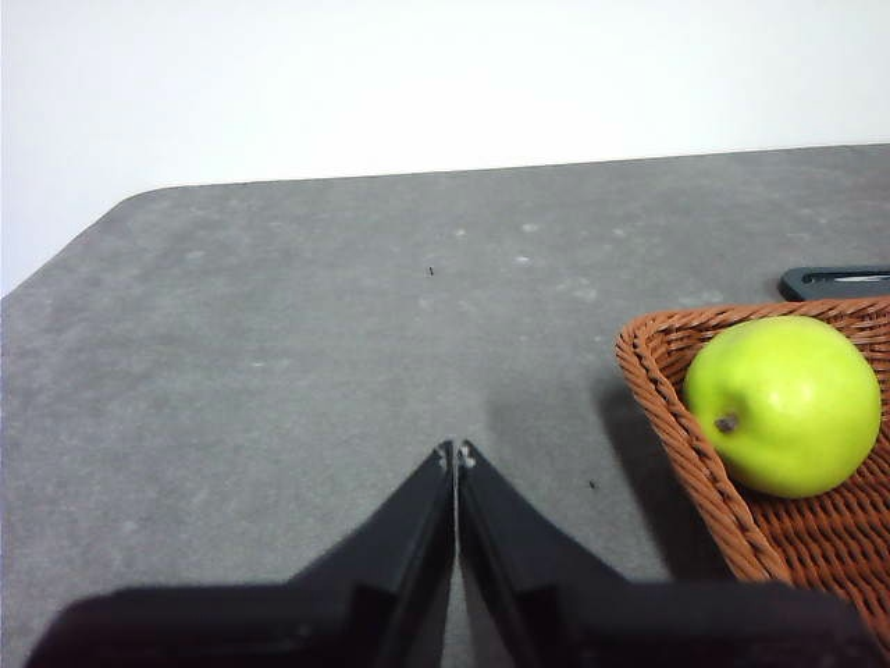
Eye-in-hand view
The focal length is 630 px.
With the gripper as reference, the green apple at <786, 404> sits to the right.
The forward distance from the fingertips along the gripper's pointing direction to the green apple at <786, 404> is 10 centimeters.
